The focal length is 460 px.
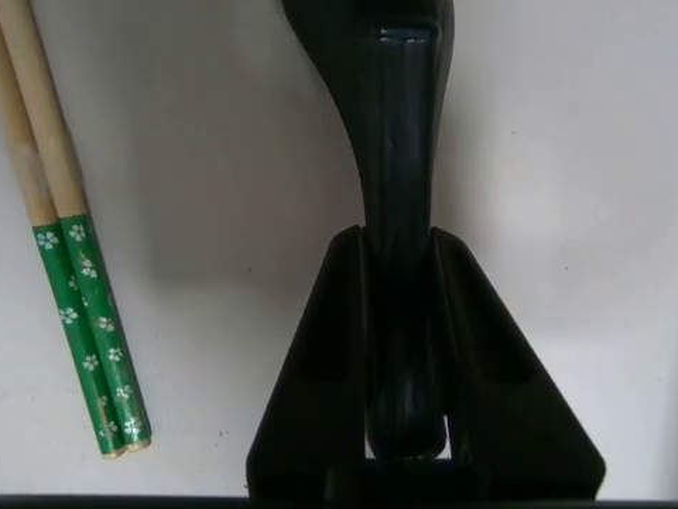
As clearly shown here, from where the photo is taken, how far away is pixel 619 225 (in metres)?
0.159

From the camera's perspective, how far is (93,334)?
145mm

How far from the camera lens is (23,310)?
150mm

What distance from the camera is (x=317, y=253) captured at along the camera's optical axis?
0.152m

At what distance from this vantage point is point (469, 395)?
0.075 metres

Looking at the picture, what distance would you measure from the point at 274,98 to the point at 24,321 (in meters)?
0.106

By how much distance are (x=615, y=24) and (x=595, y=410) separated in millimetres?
136

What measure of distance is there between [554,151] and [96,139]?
0.145 m

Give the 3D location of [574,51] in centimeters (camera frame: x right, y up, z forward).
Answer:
(7.5, 6.4, 14.2)

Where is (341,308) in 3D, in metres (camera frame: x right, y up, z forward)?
(0.001, -0.011, 0.095)

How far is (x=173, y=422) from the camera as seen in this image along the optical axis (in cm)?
16.1

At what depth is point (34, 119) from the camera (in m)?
0.137

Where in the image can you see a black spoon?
[386, 115]

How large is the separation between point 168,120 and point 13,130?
42mm

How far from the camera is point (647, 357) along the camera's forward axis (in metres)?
0.170
